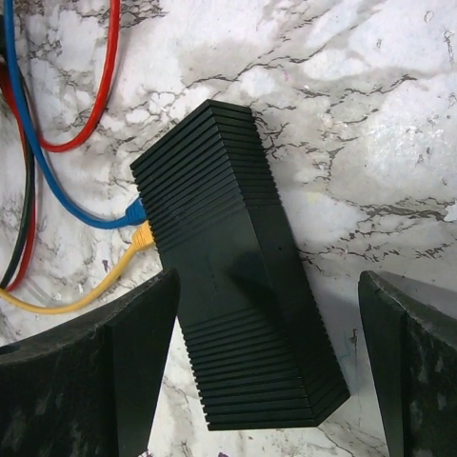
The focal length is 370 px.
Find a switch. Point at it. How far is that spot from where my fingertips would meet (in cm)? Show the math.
Where the fingertips would meet: pixel (267, 280), depth ≈ 14.9 cm
Switch: pixel (231, 248), depth ≈ 15.9 cm
Ahead = object depth - fingertip depth = 15.9 - 14.9 = 1.0 cm
Right of the fingertips ≈ -1.5 cm
Down from the fingertips ≈ -1.2 cm
Total distance = √(ahead² + right² + down²) = √(1.0² + (-1.5)² + (-1.2)²) = 2.2 cm
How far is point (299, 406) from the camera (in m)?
0.144
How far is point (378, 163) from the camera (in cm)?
14.6
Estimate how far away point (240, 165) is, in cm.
15.9
